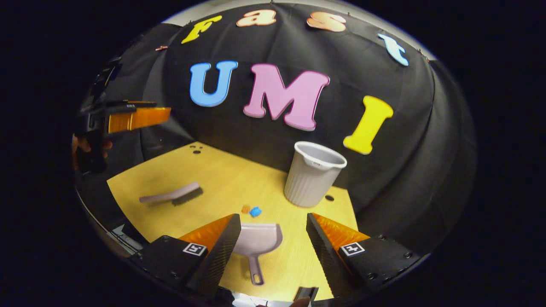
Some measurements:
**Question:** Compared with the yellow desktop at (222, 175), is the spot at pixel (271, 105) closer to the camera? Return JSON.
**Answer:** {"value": true}

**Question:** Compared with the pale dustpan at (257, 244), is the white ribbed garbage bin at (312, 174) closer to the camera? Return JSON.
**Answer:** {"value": false}

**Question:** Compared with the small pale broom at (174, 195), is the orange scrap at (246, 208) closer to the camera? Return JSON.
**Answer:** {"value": false}

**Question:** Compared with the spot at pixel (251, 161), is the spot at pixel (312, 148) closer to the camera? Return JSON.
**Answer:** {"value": true}

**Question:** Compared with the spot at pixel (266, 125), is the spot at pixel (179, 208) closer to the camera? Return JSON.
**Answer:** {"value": true}

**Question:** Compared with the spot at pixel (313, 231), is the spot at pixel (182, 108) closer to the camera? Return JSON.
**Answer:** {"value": false}

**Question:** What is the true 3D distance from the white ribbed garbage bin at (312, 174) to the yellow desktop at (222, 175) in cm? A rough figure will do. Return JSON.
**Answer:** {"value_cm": 46}

